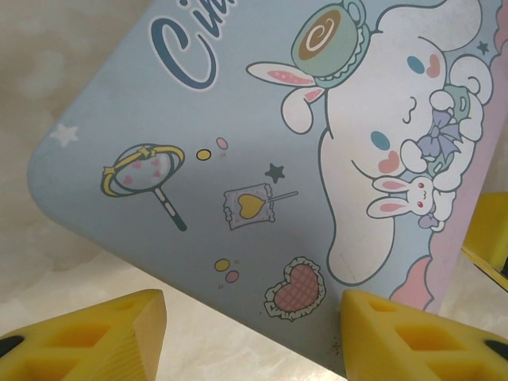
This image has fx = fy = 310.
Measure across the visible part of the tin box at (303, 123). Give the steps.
True span ≈ 12.4 cm
Edges: (131, 32), (472, 213)
Apparent span = √((472 − 131)² + (213 − 32)²) = 386 px
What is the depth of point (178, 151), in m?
0.082
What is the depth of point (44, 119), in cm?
14.3
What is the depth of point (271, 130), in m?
0.091
